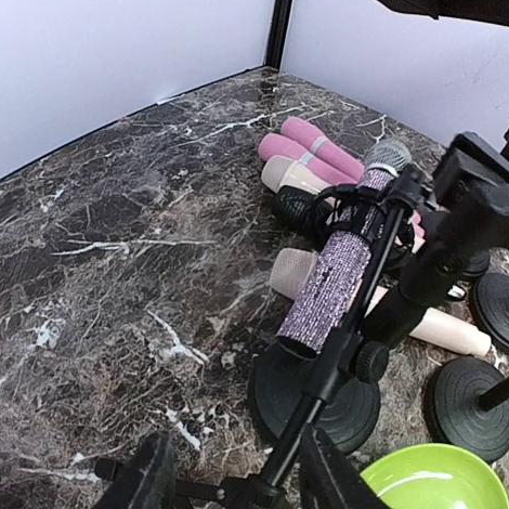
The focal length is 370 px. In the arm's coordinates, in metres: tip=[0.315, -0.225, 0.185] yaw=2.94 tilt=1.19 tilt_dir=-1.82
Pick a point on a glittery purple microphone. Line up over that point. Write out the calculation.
Glittery purple microphone: at (317, 309)
Going straight down, the gripper lands at: (212, 492)
Error right in the image ≈ 0.071 m
Error up in the image ≈ 0.119 m
Image right, in the arm's axes = (cos(yaw), sin(yaw)) = (cos(2.94), sin(2.94)) = (-0.980, 0.200)
Image up, in the arm's axes = (-sin(yaw), cos(yaw)) = (-0.200, -0.980)
Move = error right * image right + error up * image up = 0.071 * (-0.980, 0.200) + 0.119 * (-0.200, -0.980) = (-0.093, -0.102) m
Goal = tip + move = (0.315, -0.225) + (-0.093, -0.102) = (0.222, -0.327) m
Distance to move = sqrt((-0.093)^2 + (-0.102)^2) = 0.138 m
Lined up before the move (within 0.02 m)? 0.138 >= 0.02, so no
